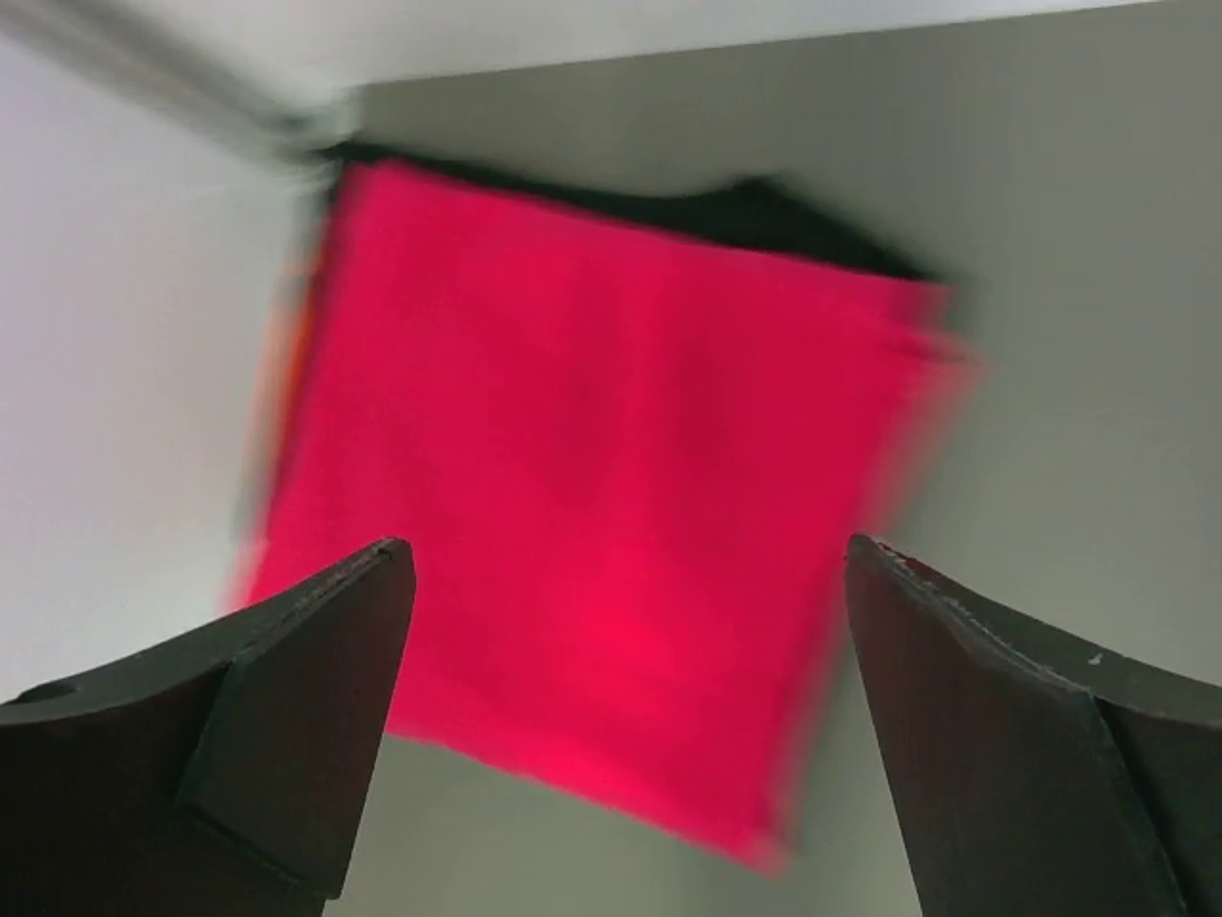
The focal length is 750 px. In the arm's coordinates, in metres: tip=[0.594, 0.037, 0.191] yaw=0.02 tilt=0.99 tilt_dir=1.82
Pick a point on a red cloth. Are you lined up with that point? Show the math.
Red cloth: pixel (625, 434)
Spot straight below the gripper: (742, 539)
Error right in the image ≈ -0.042 m
Error up in the image ≈ 0.038 m
Image right, in the arm's axes = (cos(yaw), sin(yaw)) = (cos(0.02), sin(0.02)) = (1.000, 0.020)
Image up, in the arm's axes = (-sin(yaw), cos(yaw)) = (-0.020, 1.000)
Move = error right × image right + error up × image up = -0.042 × (1.000, 0.020) + 0.038 × (-0.020, 1.000) = (-0.043, 0.037) m
Goal = tip + move = (0.594, 0.037) + (-0.043, 0.037) = (0.551, 0.074) m
Distance to move = √((-0.043)² + 0.037²) = 0.057 m
Lined up (within 0.02 m)? 0.057 ≥ 0.02, so no
